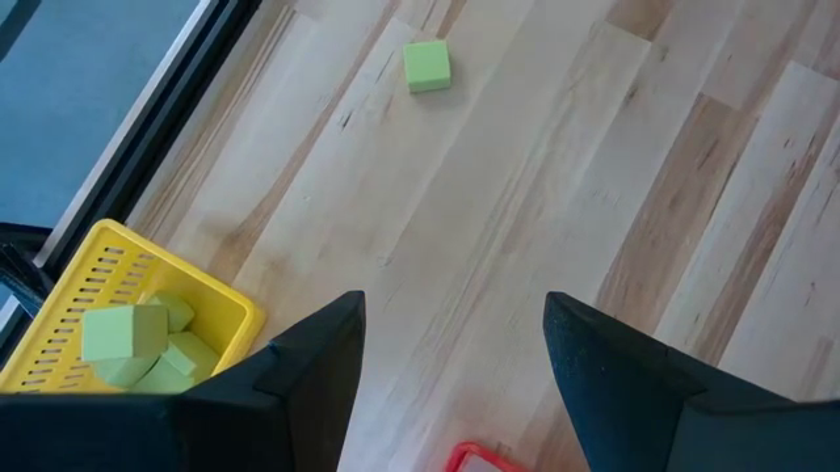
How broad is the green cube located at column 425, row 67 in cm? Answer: Close to 3.1 cm.
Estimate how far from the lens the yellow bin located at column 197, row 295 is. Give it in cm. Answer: Estimated at 29.8 cm.
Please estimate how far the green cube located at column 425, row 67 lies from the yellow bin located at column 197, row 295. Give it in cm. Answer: About 22.7 cm.
